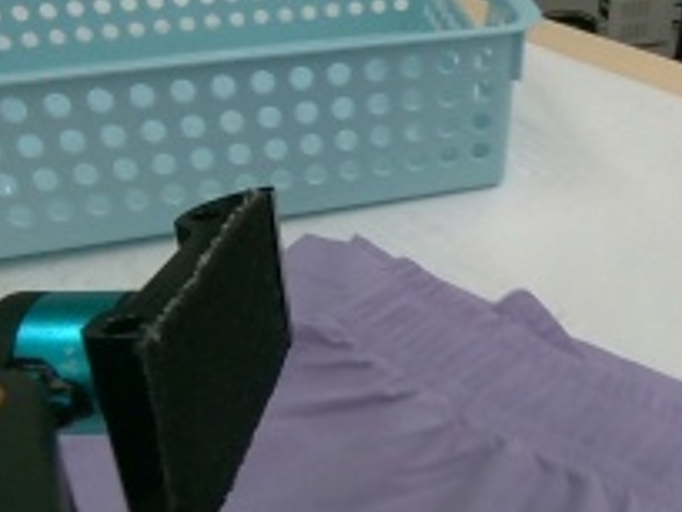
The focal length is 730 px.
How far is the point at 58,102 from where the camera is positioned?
11.74 inches

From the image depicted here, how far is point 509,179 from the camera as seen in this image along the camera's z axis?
0.350m

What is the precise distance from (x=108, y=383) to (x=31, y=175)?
26.3 centimetres

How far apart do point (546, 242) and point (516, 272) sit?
0.082ft

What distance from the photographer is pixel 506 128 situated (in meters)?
0.326

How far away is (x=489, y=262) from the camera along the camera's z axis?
0.304m

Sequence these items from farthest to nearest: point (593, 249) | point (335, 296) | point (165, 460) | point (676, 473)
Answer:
point (593, 249), point (335, 296), point (676, 473), point (165, 460)

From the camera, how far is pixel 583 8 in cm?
214.7

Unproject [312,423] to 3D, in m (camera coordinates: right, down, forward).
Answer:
(-0.008, 0.051, 0.224)

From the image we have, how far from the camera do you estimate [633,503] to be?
182mm

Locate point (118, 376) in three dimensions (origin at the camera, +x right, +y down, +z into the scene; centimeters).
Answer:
(-2.1, 1.2, 7.7)

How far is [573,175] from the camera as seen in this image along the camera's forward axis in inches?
13.65

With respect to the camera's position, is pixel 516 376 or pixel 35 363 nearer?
pixel 35 363

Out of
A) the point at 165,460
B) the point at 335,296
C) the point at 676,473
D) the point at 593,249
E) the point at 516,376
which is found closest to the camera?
the point at 165,460

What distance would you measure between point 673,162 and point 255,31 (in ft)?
0.902

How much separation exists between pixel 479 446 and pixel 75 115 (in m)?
0.202

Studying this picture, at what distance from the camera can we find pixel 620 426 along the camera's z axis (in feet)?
0.645

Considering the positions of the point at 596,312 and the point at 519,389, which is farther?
the point at 596,312

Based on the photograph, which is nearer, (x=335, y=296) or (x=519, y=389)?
(x=519, y=389)

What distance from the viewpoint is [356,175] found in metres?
0.328

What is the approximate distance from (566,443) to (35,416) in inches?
6.29

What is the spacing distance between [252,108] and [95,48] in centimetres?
21.7

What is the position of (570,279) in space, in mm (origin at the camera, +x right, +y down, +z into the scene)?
(94, 10, 289)
